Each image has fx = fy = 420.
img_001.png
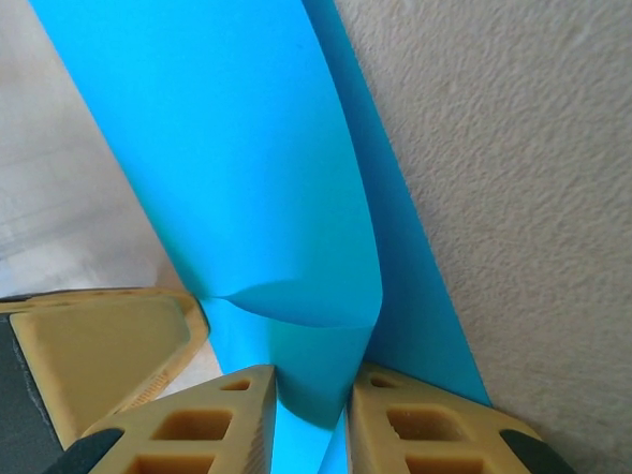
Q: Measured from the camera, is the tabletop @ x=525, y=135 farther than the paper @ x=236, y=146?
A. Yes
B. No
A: B.
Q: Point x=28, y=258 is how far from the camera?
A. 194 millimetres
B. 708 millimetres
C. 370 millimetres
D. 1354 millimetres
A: C.
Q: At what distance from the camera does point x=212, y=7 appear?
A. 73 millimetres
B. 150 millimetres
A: A.
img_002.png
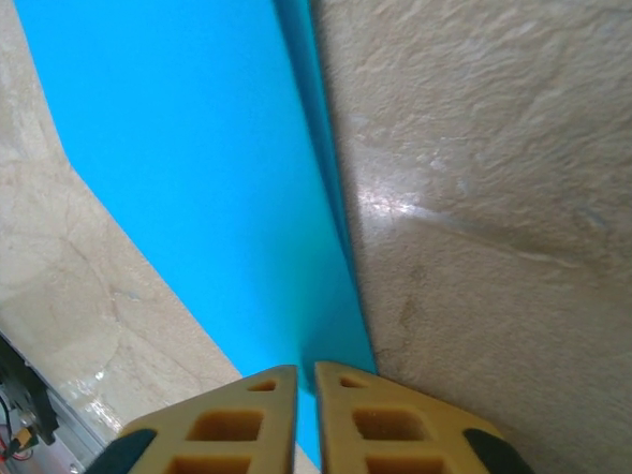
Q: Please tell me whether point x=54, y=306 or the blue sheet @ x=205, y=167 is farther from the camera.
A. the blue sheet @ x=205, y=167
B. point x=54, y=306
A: B.
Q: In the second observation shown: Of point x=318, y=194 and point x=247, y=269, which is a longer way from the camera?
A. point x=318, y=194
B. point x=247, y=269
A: B.
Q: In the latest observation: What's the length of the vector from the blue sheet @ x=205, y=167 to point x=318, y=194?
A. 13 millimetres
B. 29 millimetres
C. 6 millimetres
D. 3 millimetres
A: B.
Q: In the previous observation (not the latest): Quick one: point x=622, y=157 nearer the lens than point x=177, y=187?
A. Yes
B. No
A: A.
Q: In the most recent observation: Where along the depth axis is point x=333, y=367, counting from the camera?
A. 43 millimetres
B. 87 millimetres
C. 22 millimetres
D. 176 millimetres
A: B.
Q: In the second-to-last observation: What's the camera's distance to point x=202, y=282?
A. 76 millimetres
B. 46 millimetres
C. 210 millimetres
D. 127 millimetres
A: D.
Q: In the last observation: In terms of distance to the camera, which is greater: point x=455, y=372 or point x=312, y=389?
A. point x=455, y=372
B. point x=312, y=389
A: B.
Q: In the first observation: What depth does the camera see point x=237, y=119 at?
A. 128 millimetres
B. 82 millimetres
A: B.
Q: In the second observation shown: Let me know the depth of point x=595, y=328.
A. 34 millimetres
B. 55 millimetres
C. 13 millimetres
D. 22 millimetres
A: B.
